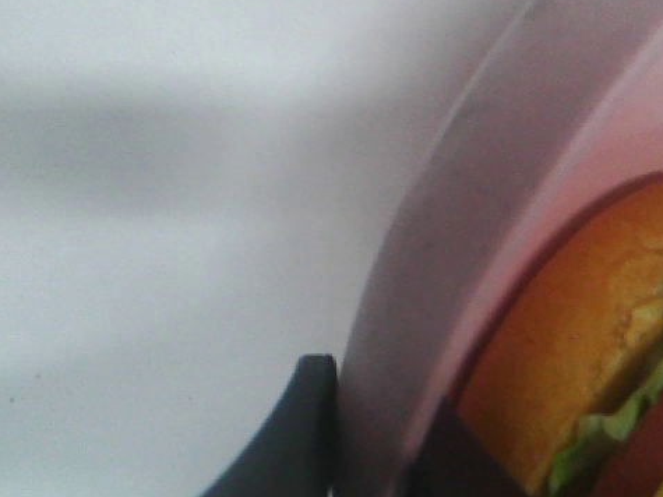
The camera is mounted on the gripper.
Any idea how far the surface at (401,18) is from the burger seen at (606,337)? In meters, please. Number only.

0.099

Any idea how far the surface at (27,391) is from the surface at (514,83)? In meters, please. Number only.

0.142

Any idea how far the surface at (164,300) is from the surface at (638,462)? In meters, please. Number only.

0.114

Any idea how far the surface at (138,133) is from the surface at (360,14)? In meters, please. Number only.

0.058

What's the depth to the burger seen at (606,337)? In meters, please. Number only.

0.097

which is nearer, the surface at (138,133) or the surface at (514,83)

surface at (514,83)

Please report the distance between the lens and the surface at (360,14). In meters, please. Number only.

0.162

